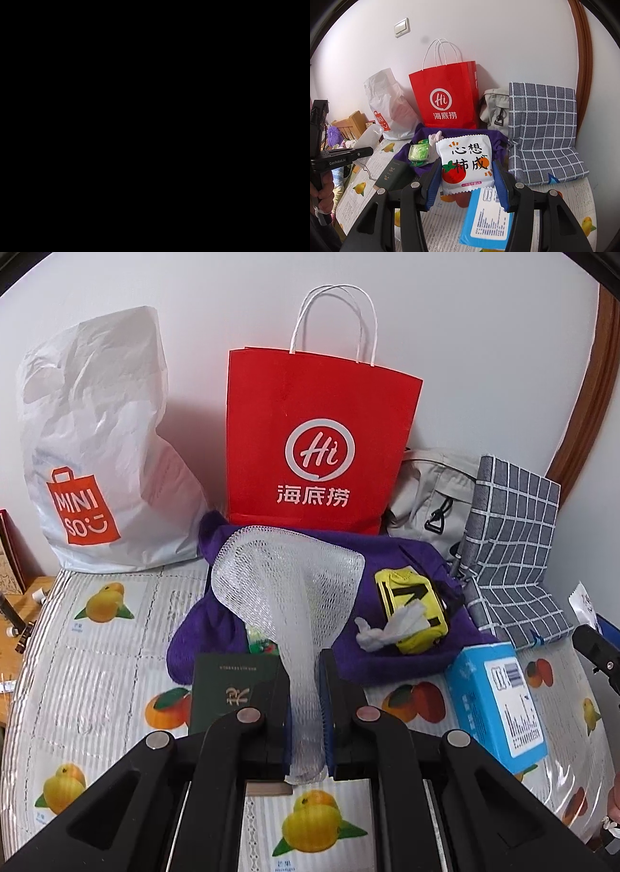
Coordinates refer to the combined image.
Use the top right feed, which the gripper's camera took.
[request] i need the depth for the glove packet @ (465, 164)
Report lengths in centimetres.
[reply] 11.0
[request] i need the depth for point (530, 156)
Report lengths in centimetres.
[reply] 32.6
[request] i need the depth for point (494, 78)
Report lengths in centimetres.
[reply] 43.8
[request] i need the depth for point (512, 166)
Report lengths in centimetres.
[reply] 29.5
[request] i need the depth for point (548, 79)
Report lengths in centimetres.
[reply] 38.0
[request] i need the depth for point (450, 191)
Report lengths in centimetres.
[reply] 10.0
